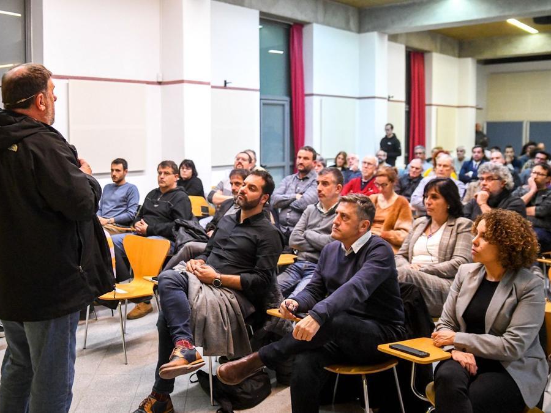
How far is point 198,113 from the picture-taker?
8.76 m

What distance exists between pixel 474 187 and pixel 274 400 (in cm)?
375

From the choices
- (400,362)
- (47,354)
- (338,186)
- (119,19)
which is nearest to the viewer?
(47,354)

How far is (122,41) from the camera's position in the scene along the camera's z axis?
8.29 metres

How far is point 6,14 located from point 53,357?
20.6 ft

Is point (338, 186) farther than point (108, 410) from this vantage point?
Yes

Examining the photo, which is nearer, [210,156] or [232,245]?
[232,245]

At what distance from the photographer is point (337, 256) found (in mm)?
3246

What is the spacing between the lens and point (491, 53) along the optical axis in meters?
16.5

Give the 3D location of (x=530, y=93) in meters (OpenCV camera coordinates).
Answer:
(7.27, -3.23, 17.80)

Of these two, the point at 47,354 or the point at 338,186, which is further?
the point at 338,186

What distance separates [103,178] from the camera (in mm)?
8140

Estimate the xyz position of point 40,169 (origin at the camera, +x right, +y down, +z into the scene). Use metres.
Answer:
(-0.82, -0.13, 2.14)

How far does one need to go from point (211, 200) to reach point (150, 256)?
2232 millimetres

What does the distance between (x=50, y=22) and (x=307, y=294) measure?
581 cm

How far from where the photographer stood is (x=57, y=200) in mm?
2138

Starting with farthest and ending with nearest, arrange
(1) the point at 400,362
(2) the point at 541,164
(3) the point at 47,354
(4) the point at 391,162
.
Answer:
1. (4) the point at 391,162
2. (2) the point at 541,164
3. (1) the point at 400,362
4. (3) the point at 47,354

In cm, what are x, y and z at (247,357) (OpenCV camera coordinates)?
(-14, 79, 321)

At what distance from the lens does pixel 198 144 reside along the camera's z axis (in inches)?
348

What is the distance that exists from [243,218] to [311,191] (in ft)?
7.14

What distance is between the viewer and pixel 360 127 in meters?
12.9

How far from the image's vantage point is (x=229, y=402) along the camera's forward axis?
3.36 meters

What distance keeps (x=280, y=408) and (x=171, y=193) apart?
110 inches
